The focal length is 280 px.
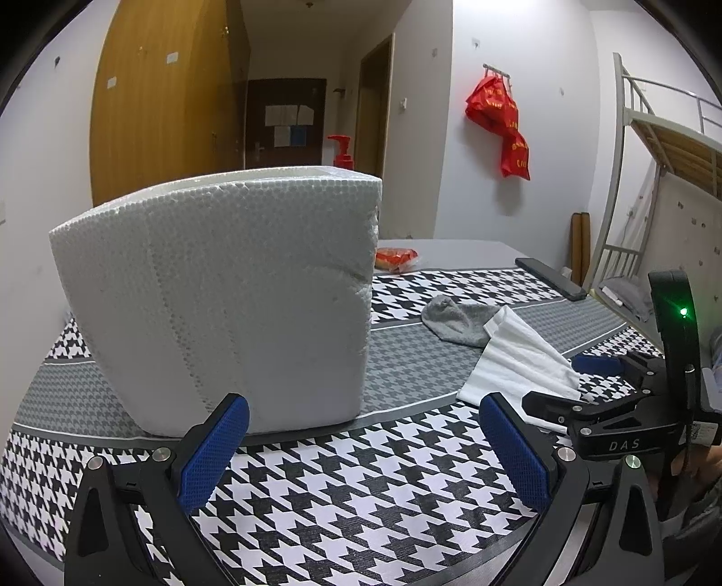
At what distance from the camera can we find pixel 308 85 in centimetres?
268.1

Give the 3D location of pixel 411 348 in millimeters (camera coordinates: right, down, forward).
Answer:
(48, 34, 273)

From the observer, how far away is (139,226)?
85 millimetres

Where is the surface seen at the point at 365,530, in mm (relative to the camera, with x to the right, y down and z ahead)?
(1, 125, 124)

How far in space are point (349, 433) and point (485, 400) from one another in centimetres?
11.3

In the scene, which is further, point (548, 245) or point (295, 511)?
point (548, 245)

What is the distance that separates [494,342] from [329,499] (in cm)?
20.7

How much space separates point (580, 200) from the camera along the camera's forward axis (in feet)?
5.290

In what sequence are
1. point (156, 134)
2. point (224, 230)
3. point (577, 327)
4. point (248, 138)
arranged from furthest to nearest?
point (248, 138)
point (156, 134)
point (577, 327)
point (224, 230)

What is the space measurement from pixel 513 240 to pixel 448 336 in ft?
5.532

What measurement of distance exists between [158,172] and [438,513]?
150.7cm

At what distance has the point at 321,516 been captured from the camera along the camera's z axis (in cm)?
13.1

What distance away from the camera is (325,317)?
13.8cm

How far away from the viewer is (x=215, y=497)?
129mm

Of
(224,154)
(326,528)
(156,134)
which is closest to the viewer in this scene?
(326,528)

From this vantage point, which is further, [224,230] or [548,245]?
[548,245]

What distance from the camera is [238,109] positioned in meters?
2.164

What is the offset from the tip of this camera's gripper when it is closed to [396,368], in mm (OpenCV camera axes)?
(30, 15, 115)

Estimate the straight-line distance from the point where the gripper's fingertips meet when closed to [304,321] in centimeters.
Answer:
4.3

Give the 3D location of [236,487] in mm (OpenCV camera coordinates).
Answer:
(-81, 111, 138)

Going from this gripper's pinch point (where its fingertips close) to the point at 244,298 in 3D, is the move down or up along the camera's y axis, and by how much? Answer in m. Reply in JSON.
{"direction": "up", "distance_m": 0.042}

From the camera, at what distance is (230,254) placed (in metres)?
0.106

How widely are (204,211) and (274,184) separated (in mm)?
31

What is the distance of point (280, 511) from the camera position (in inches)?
5.12

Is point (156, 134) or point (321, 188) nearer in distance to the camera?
point (321, 188)

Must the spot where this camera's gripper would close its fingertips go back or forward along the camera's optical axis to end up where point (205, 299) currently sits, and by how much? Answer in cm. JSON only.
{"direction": "back", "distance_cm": 1.8}

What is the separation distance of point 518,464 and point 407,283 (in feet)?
1.101
